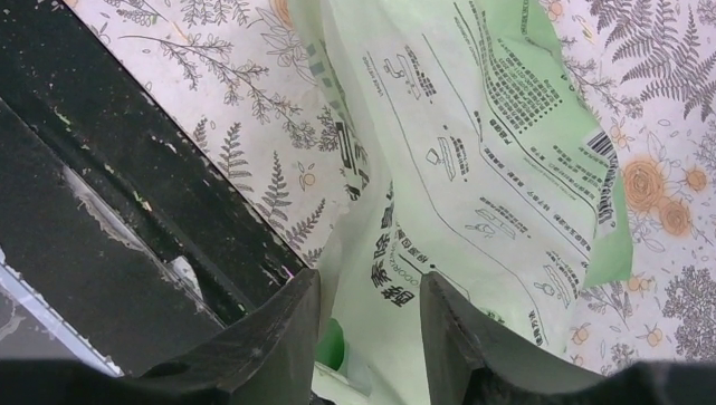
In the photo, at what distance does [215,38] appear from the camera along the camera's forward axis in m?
0.307

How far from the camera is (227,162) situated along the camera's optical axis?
0.302 meters

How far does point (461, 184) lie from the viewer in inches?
9.58

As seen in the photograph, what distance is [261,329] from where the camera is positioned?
95mm

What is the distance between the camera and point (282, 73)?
315 millimetres

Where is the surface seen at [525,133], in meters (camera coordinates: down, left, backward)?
(-0.039, -0.094, -0.271)

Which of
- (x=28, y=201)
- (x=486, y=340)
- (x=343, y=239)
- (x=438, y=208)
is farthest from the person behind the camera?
(x=28, y=201)

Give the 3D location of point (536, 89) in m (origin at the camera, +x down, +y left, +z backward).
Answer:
(-0.065, -0.104, -0.281)

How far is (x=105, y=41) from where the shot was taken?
0.958 ft

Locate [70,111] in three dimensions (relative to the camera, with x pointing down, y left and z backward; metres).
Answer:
(-0.052, 0.165, -0.283)

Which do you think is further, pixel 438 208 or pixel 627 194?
pixel 627 194

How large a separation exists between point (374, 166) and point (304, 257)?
0.116m

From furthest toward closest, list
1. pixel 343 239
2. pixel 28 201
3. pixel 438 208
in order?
pixel 28 201 → pixel 438 208 → pixel 343 239

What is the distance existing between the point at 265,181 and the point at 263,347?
0.228 metres

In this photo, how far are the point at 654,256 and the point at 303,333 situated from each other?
35.9cm

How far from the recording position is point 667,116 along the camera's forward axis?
1.263 feet

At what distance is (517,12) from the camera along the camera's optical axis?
289mm

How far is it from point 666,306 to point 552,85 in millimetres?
218

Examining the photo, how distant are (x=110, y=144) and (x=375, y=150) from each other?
6.65 inches

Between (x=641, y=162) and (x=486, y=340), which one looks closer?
(x=486, y=340)

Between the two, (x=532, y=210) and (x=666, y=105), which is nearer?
(x=532, y=210)

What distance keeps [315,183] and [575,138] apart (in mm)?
160

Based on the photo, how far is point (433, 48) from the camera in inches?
9.88
